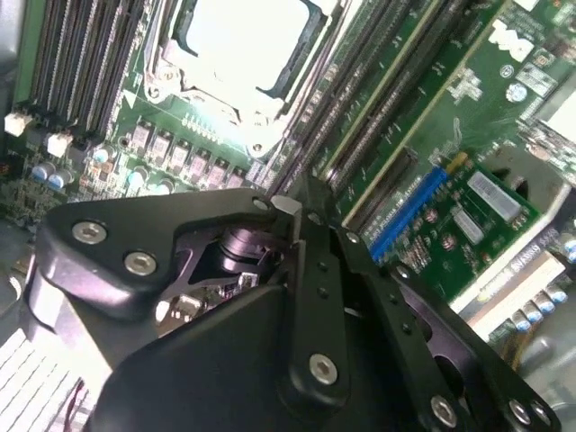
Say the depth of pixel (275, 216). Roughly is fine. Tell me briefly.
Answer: Around 125mm.
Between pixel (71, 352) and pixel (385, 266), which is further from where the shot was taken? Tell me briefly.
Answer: Pixel (385, 266) sits farther back.
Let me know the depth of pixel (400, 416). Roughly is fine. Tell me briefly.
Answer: Close to 67mm.
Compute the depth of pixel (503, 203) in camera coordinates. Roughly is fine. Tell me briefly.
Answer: The camera is 132mm from pixel (503, 203).
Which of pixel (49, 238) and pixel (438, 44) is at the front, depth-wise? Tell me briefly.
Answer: Closer: pixel (49, 238)
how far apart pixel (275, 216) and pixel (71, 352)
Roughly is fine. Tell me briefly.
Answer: 72mm
